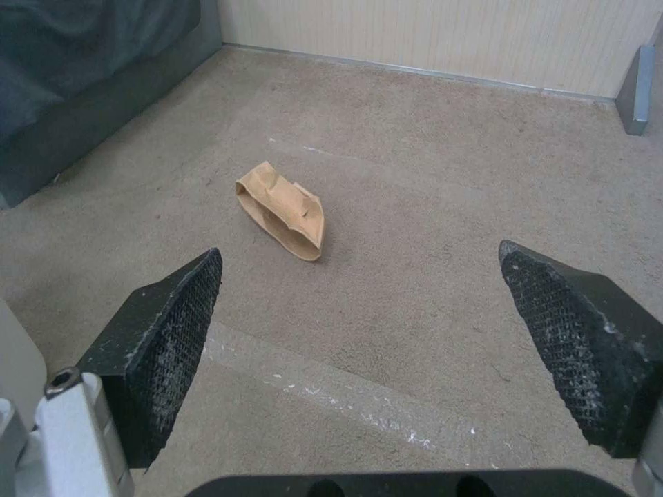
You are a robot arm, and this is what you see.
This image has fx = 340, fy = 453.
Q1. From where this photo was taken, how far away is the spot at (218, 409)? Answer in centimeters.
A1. Close to 43.1 cm.

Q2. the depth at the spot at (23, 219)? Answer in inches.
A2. Roughly 26.2 in from the viewpoint.

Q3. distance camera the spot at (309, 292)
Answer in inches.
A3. About 21.3 in from the camera.

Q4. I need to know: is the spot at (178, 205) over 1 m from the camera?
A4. No.

